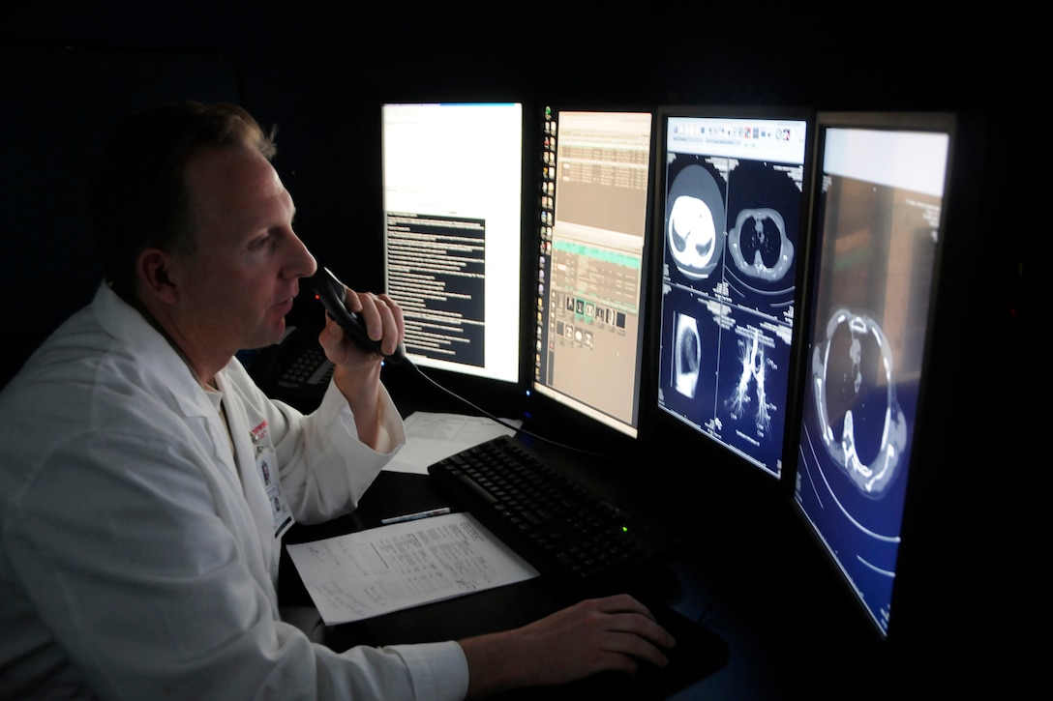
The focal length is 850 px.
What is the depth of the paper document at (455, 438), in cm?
166.0
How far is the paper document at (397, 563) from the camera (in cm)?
117.7
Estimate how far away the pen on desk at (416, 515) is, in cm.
132.7
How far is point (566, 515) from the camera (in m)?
1.24
